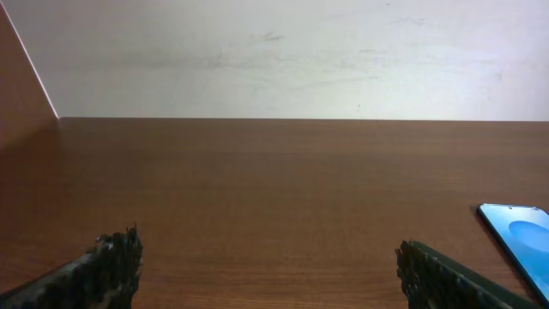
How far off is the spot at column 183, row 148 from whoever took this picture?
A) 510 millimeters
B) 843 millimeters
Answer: A
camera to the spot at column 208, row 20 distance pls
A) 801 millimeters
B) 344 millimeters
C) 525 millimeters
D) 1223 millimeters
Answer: C
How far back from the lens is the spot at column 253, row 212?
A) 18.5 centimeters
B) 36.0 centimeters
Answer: B
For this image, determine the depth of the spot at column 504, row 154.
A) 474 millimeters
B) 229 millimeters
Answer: A
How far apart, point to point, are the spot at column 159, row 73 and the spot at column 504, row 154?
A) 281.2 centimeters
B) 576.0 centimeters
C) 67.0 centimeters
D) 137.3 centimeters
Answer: C
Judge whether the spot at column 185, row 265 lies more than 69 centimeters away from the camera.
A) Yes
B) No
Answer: B
